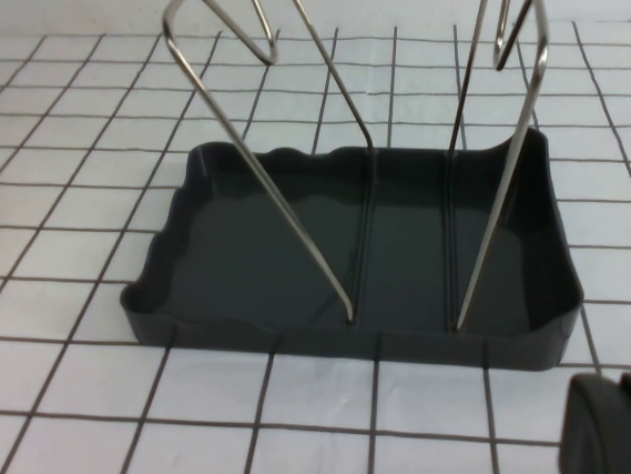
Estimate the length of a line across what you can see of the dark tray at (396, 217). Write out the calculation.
True size: about 21.9 cm
Edge pixels: (166, 226), (567, 252)
Size in the image = sqrt((567 - 166)^2 + (252 - 226)^2) = 402 px
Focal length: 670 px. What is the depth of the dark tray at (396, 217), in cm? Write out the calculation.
Depth = focal length * true size / size in the image = 670 * 21.9 / 402 = 36.5 cm
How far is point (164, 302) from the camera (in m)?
0.347
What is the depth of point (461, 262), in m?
0.368
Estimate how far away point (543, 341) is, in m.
0.301
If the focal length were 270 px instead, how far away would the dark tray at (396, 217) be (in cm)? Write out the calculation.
Depth = focal length * true size / size in the image = 270 * 21.9 / 402 = 14.7 cm
